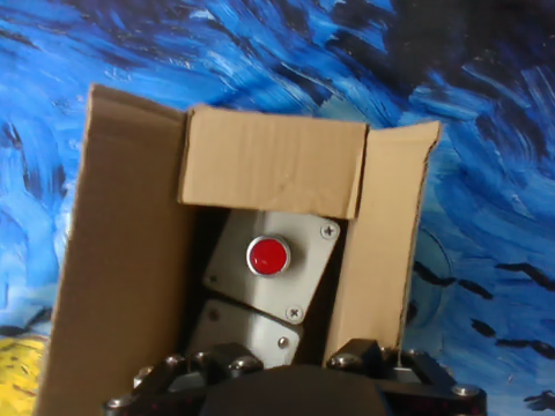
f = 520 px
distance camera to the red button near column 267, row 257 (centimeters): 34
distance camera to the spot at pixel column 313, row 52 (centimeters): 43
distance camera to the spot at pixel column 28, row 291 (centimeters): 44
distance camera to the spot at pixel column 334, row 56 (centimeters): 43
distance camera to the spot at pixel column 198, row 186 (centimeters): 31
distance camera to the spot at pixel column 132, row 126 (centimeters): 28
